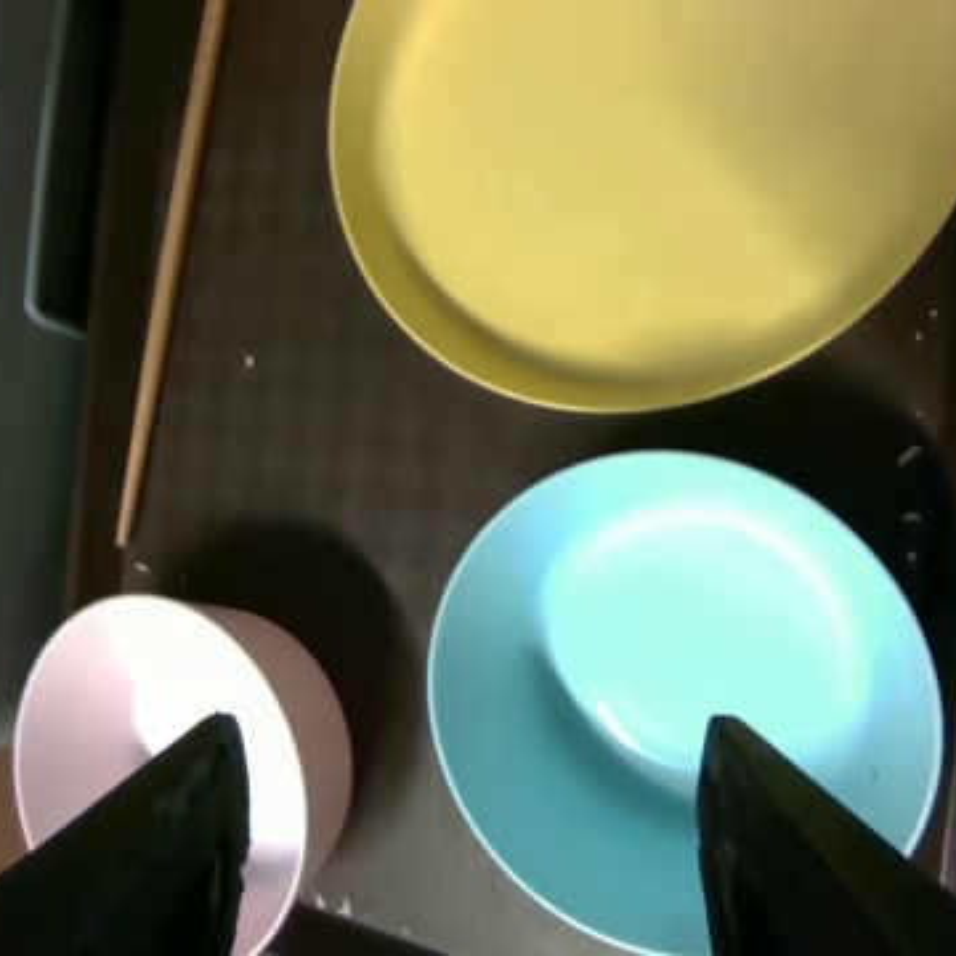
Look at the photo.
**Should the robot move its gripper left or right to get away from the dark brown serving tray near (x=343, y=460)?**
right

**in the frame, does the light blue bowl near (x=667, y=598) sit left or right of the dark brown serving tray near (x=343, y=460)?**
right

**which way does the light blue bowl near (x=667, y=598) move in the image to get to the round glossy yellow plate near (x=649, y=176), up or down?**
up

**right or left: where does the round glossy yellow plate near (x=649, y=176) have to go to get to the dark brown serving tray near (x=343, y=460)?**
left

**If the gripper moves 300 millimeters straight forward, do its fingertips overshoot the position level with the round glossy yellow plate near (x=649, y=176)? True or false?**
true

**Judging by the image, which way, down or up, should the dark brown serving tray near (x=343, y=460) go to reach the round glossy yellow plate near (x=649, y=176)?**
up

